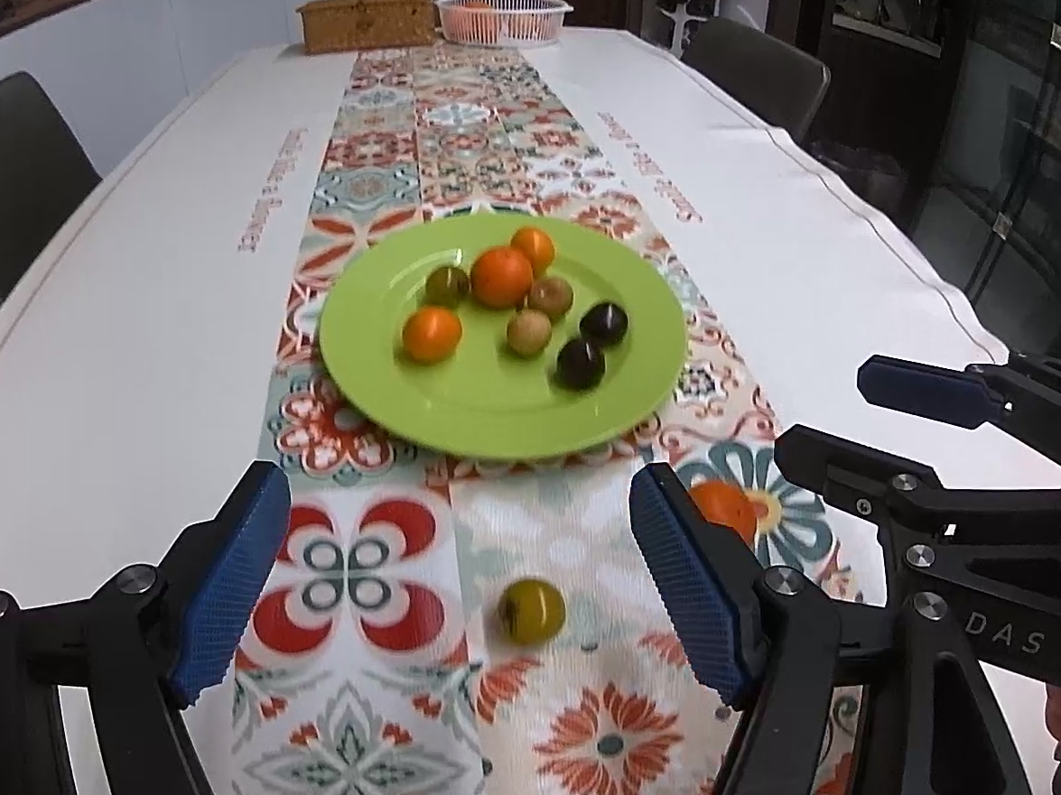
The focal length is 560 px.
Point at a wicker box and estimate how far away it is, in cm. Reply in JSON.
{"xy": [393, 18], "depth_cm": 92.1}
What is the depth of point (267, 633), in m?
0.201
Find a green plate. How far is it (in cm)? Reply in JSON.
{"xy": [493, 405], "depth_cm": 29.0}
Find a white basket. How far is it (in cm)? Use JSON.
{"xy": [483, 18], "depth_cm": 91.4}
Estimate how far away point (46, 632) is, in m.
0.060
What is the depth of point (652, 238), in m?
0.424
